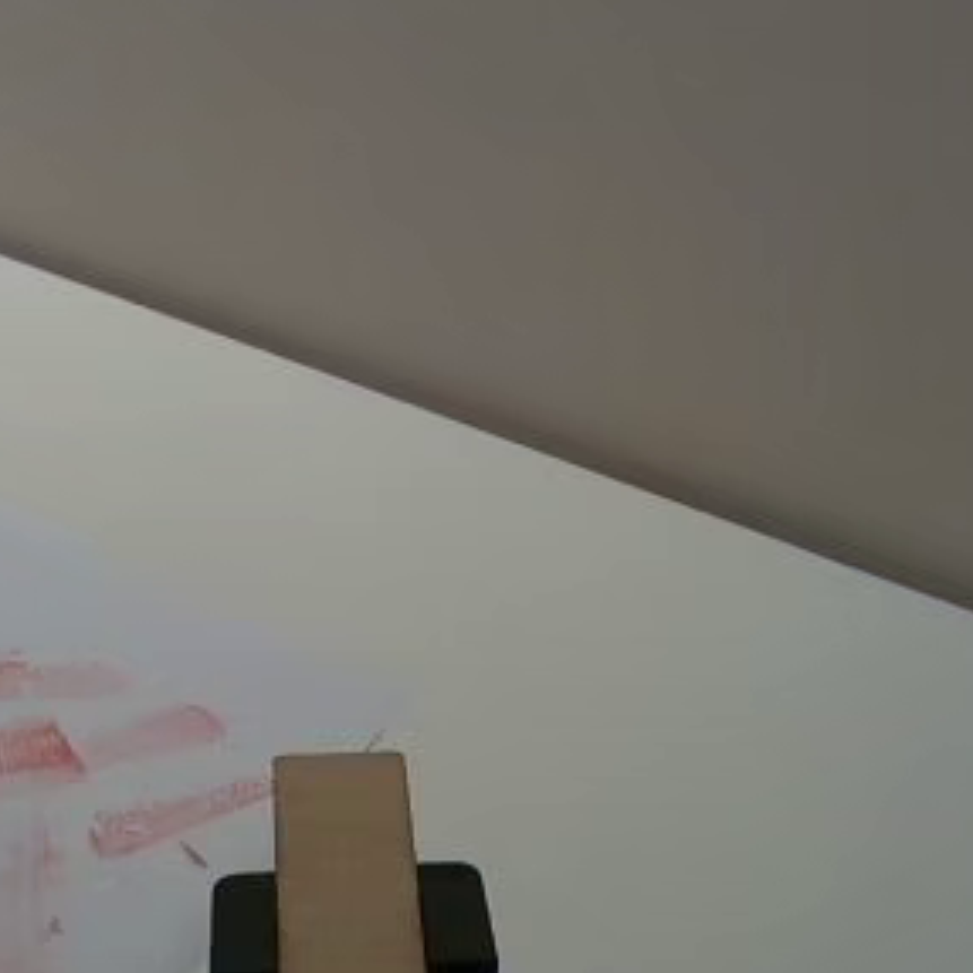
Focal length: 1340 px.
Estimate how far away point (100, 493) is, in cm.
33.9
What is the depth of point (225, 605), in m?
0.31
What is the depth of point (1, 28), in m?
0.42
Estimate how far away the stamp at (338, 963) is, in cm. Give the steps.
True size: about 1.7 cm
Endpoints: (276, 966), (425, 961)
Apparent size = sqrt((425 - 276)^2 + (966 - 961)^2) = 149 px
Distance = focal length * true size / apparent size = 1340 * 1.7 / 149 = 15.3 cm
